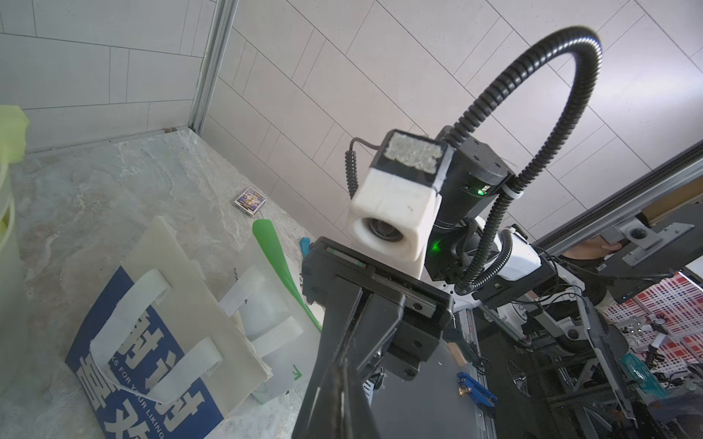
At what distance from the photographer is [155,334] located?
272 millimetres

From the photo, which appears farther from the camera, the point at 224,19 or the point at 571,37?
the point at 224,19

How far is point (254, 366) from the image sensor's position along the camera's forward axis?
0.233 m

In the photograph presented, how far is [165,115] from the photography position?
69.1 cm

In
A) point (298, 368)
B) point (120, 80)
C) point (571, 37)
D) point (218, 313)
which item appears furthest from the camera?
point (120, 80)

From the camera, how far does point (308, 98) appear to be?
66.9cm

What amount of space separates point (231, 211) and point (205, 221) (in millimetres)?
83

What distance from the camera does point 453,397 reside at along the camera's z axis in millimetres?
733

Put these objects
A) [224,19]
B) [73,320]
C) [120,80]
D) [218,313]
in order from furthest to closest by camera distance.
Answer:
[224,19]
[120,80]
[73,320]
[218,313]

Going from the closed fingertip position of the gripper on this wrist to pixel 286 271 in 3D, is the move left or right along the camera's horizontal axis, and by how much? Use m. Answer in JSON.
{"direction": "left", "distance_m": 0.072}

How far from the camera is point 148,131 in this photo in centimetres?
67.8

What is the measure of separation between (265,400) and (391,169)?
45.9cm

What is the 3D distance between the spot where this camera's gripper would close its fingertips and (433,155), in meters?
0.094

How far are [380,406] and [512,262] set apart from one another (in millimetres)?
440

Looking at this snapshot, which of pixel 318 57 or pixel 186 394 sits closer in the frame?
pixel 186 394

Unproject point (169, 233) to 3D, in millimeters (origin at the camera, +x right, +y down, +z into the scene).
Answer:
(-178, 3, 254)

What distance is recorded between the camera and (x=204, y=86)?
2.364 feet

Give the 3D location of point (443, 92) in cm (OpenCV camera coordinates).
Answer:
(23.9, -30.3, 57.4)

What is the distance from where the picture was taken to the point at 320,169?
753 millimetres

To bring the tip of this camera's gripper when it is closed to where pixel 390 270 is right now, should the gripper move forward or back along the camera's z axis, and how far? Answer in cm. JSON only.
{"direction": "forward", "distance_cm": 6.5}

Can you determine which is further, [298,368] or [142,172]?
[142,172]

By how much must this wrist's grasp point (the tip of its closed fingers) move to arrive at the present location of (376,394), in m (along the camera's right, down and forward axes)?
(0.085, 0.318, 0.494)

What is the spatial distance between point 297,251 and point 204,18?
23.52 inches

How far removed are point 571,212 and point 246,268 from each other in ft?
2.483

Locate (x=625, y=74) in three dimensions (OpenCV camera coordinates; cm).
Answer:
(54.6, -28.1, 47.2)

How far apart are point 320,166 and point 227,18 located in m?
0.415

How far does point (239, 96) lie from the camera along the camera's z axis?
2.373 feet
